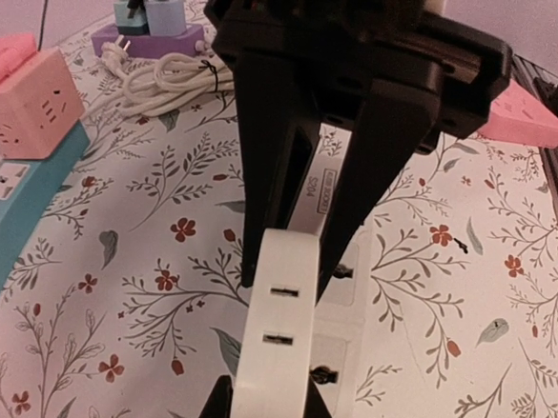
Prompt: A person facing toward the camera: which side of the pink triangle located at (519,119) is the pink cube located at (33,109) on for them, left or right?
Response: right

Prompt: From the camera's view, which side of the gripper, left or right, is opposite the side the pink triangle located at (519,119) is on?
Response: left

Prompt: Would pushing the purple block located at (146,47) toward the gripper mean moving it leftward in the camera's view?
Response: no

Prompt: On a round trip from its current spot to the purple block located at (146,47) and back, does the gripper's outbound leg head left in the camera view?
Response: yes

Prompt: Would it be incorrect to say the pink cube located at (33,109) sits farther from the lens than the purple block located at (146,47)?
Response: yes

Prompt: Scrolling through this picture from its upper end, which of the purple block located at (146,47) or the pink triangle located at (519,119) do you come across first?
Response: the purple block

